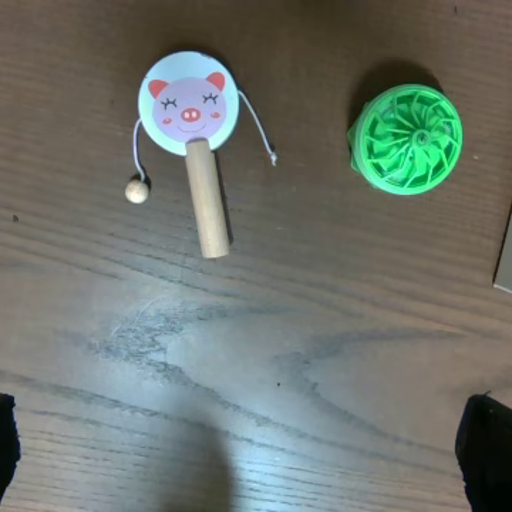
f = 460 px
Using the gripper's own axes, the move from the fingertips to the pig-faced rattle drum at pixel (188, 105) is 1 inch left, 2 inches up and 7 inches forward.
